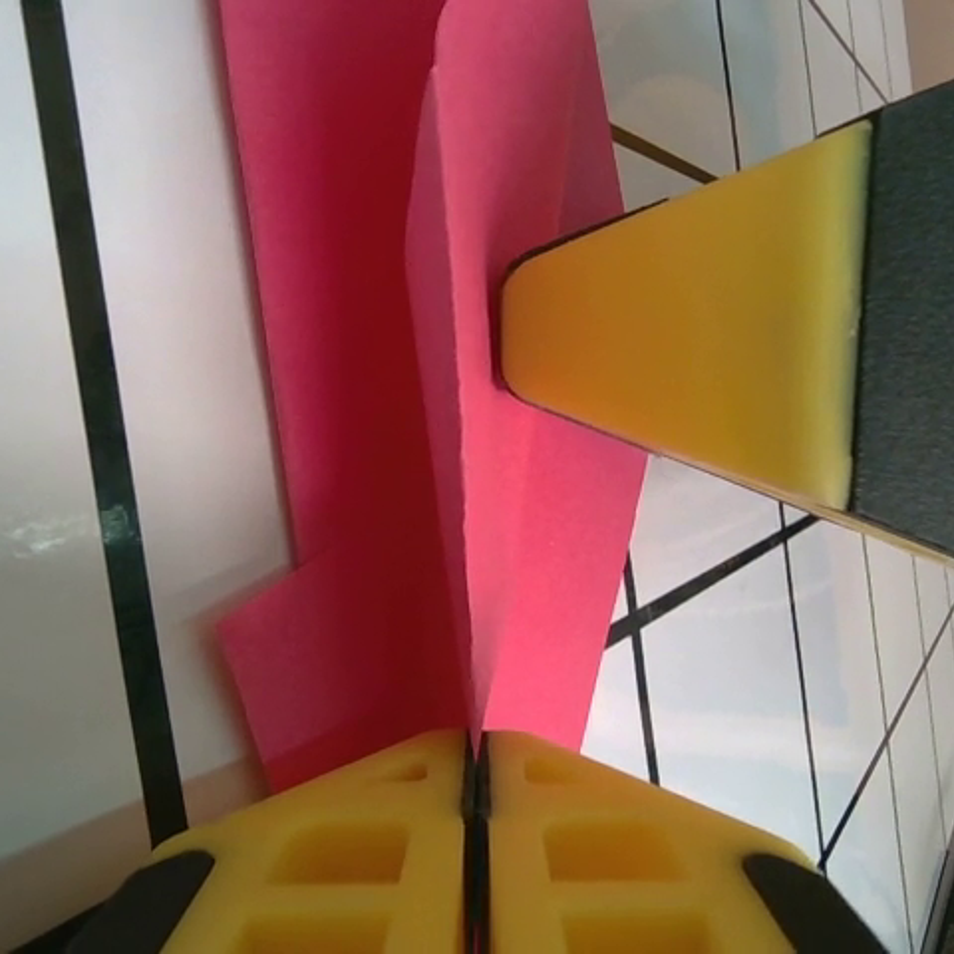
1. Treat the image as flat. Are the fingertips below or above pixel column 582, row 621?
below
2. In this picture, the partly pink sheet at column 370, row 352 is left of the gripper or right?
left
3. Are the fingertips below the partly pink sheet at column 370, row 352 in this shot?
yes
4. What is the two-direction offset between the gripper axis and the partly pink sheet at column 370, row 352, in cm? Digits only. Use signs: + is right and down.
[-1.4, -4.2]
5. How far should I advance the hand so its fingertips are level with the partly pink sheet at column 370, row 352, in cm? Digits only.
3.0
